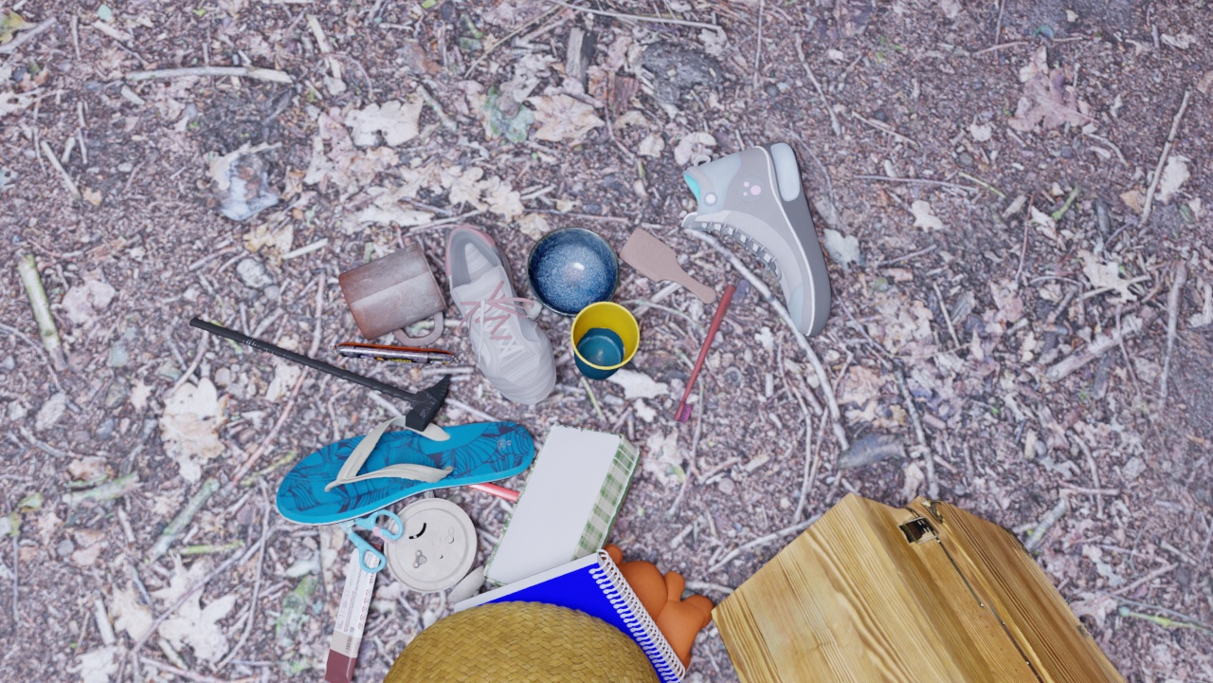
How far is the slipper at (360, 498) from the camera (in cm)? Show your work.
Opposite edges: (276, 500), (529, 433)
True size across the view ≈ 30.1 cm
Size in the image = sqrt((529 - 276)^2 + (500 - 433)^2) = 262 px
Focal length ≈ 870 px
Distance from the camera = focal length * true size / size in the image = 870 * 30.1 / 262 = 100.0 cm
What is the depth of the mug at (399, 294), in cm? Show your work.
Opposite edges: (386, 255), (423, 345)
True size across the view ≈ 11.8 cm
Size in the image = sqrt((423 - 386)^2 + (345 - 255)^2) = 97 px
Distance from the camera = focal length * true size / size in the image = 870 * 11.8 / 97 = 105.8 cm
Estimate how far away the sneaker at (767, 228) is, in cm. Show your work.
Opposite edges: (754, 147), (808, 335)
True size across the view ≈ 24.8 cm
Size in the image = sqrt((808 - 754)^2 + (335 - 147)^2) = 196 px
Distance from the camera = focal length * true size / size in the image = 870 * 24.8 / 196 = 110.1 cm
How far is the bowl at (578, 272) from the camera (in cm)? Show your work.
Opposite edges: (527, 272), (619, 272)
True size across the view ≈ 11.4 cm
Size in the image = 619 - 527 = 92 px
Distance from the camera = focal length * true size / size in the image = 870 * 11.4 / 92 = 107.8 cm
